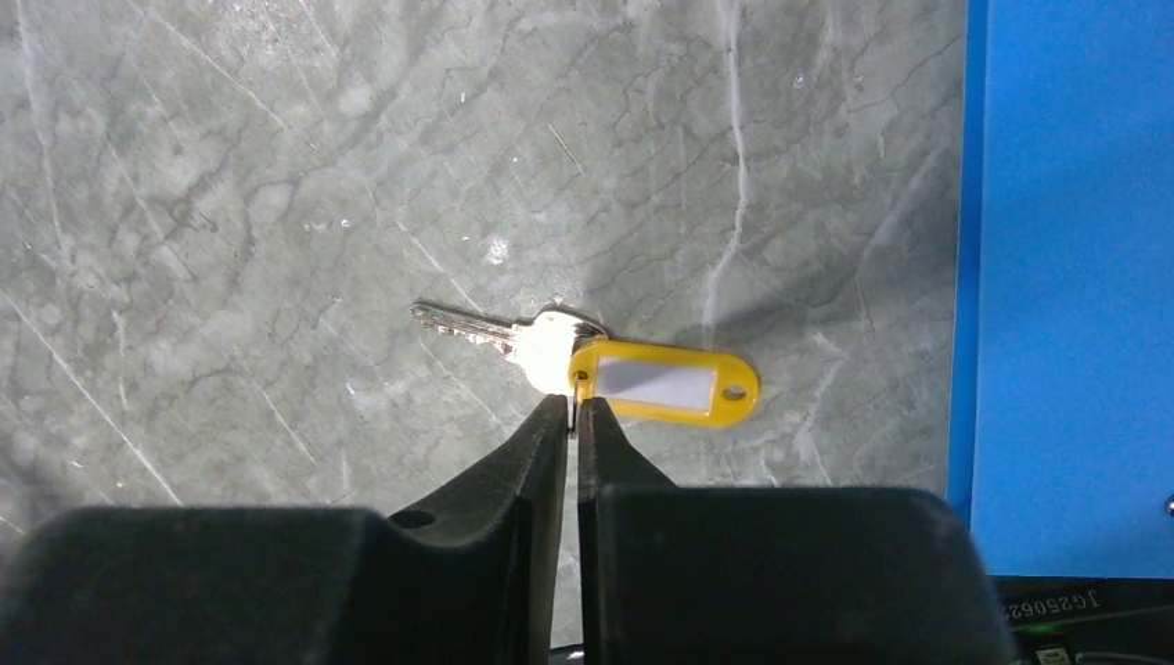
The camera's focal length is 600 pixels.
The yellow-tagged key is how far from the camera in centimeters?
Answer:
Around 15.4 cm.
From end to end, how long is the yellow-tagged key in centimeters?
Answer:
Around 4.8 cm.
